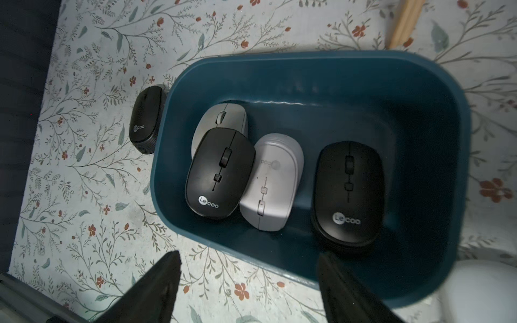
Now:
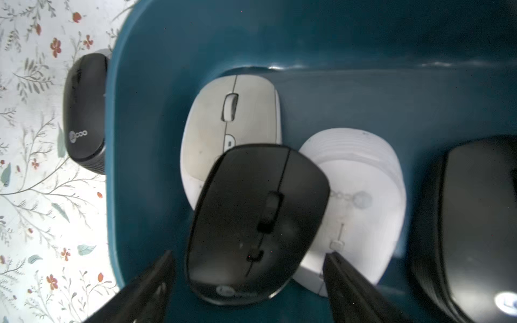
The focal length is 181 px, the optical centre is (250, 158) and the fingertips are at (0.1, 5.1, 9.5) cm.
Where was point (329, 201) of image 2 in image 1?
[260, 164]
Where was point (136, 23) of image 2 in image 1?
[185, 75]
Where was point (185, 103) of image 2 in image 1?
[199, 115]
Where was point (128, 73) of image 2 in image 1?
[176, 97]
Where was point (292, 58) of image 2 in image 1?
[256, 97]
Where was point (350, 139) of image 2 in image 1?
[275, 137]
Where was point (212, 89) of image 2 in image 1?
[214, 109]
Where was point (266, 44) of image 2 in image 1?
[242, 89]
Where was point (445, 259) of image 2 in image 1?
[315, 198]
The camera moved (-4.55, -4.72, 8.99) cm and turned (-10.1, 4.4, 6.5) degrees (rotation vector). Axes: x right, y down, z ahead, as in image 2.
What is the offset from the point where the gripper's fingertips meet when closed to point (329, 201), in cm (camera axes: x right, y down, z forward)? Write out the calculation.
In image 1: (260, 164)
Lens distortion: small
Without the rotation = (260, 164) rotated by (10.1, -4.4, -6.5) degrees = (245, 132)
Shift in x = 245 − 329 = -84 px
Pixels from centre = 245 − 250 = -5 px
Depth = (focal length × move right − pixels from centre × move ahead) ÷ shift = (181 × (-4.55) − (-5) × 8.99) ÷ (-84) = (-823.55 − (-44.95)) ÷ (-84) = -778.6 ÷ (-84) = 9.3 cm
Right of the camera = (x − centre x) × depth ÷ focal length = (329 − 250) × 9.3 ÷ 181 = 4.1 cm
Down from the camera = (y − centre y) × depth ÷ focal length = (201 − 158) × 9.3 ÷ 181 = 2.2 cm
From the fingertips = (right, down, depth) − fingertips = (4.1, 2.2, 9.3) − (0.1, 5.1, 9.5) = (4.0, -2.9, -0.2) cm
Between the fingers? no
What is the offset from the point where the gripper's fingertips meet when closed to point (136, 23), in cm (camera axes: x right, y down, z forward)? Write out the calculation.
In image 1: (185, 75)
Lens distortion: small, but non-square pixels can throw off triangulation
Depth by eye ≈ 7.5 cm
Right of the camera ≈ -4.8 cm
Down from the camera ≈ -5.3 cm
From the fingertips = (right, down, depth) − fingertips = (-4.8, -5.3, 7.5) − (0.1, 5.1, 9.5) = (-4.9, -10.4, -2.0) cm
Between the fingers? no
